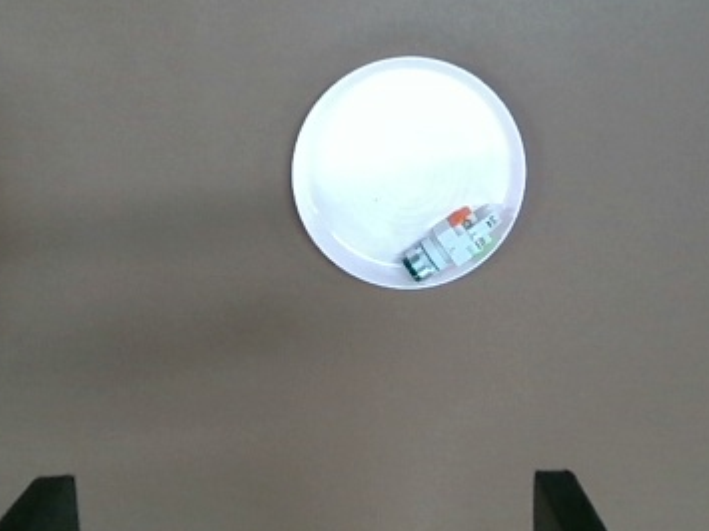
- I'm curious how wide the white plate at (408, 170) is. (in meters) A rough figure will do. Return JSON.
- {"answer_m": 0.18}
